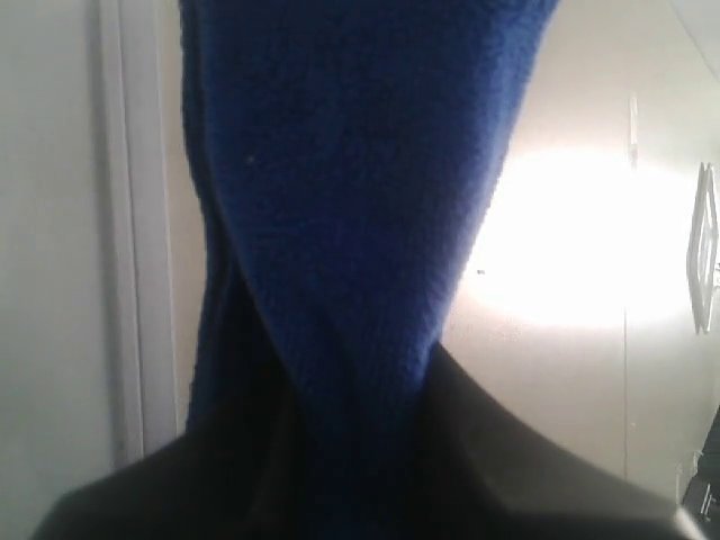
foreground pick, the cloth at pixel [349, 169] vs the surface at [658, 29] = the cloth at pixel [349, 169]
foreground pick, the surface at [451, 77] vs the surface at [569, 377] = the surface at [451, 77]
foreground pick, the surface at [82, 59] vs the surface at [554, 470] = the surface at [554, 470]
